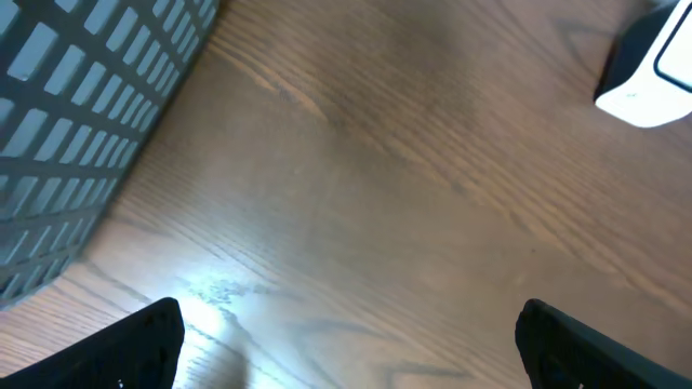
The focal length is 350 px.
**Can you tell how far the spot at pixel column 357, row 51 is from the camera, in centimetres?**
The spot at pixel column 357, row 51 sits about 38.9 cm away.

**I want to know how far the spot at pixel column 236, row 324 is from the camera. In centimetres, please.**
Roughly 36.5 cm from the viewpoint.

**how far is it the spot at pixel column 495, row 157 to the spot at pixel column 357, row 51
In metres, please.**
About 0.202 m apart.

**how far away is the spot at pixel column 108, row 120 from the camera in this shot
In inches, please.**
9.7 in, roughly.

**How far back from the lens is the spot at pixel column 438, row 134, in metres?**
0.403 m.

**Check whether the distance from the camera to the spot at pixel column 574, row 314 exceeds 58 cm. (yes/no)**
No

